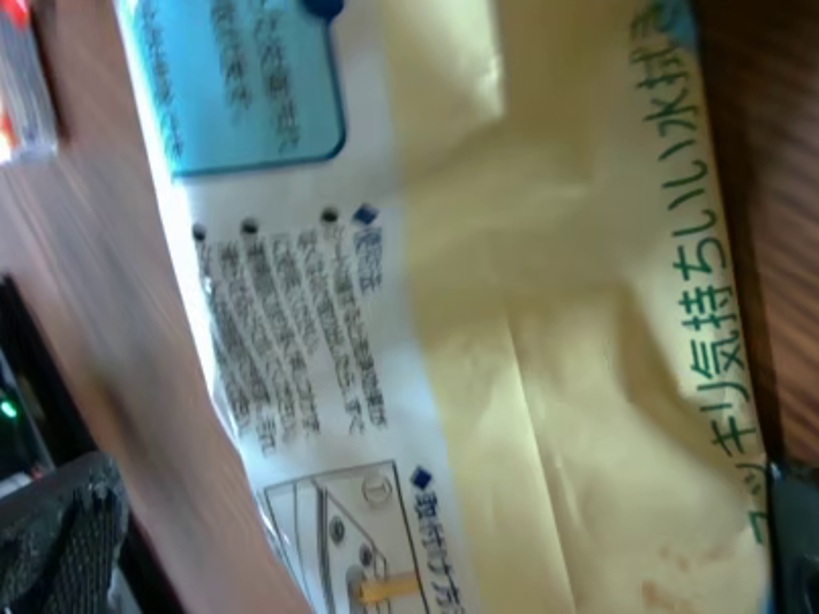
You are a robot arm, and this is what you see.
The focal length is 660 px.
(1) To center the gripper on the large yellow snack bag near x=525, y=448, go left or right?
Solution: Right
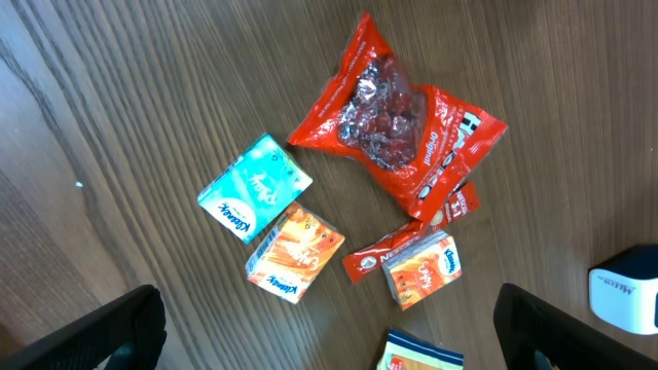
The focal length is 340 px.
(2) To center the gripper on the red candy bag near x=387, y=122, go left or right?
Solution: Right
